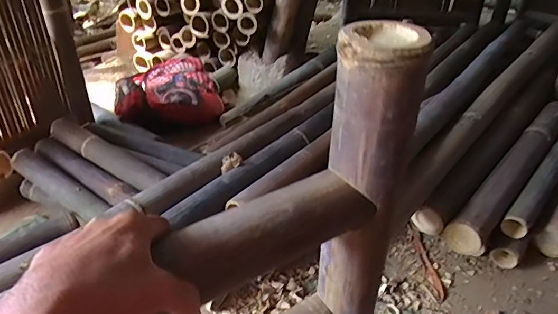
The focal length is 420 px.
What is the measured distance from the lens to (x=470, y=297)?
0.847 m

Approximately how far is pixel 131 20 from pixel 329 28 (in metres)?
0.997

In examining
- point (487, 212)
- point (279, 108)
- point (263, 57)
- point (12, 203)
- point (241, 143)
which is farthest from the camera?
point (263, 57)

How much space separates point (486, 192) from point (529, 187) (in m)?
0.139

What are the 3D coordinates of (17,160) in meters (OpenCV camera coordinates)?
(-0.643, 0.008, 1.023)

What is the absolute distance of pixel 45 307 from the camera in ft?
0.746

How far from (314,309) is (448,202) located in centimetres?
58.7

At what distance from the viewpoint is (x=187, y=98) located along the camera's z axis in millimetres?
1311

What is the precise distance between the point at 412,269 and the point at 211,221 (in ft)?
2.203

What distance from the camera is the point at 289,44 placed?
62.05 inches

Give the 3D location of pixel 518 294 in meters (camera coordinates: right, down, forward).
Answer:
(0.492, 0.283, 0.857)

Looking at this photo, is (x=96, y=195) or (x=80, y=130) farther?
(x=80, y=130)

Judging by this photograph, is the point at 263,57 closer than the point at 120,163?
No

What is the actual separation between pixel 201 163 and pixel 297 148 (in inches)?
8.84

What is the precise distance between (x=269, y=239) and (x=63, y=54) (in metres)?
1.052

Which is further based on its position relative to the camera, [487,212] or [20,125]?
[20,125]

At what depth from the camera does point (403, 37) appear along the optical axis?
0.356 meters

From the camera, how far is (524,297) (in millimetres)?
852

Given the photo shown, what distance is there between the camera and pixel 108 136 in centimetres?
111.8

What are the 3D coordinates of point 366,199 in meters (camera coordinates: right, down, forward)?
(0.088, 0.042, 0.417)

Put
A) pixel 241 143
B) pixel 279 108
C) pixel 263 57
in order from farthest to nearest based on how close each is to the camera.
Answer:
pixel 263 57 > pixel 279 108 > pixel 241 143

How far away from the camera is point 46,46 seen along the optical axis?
1.120 m

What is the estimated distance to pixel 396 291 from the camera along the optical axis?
0.860 m
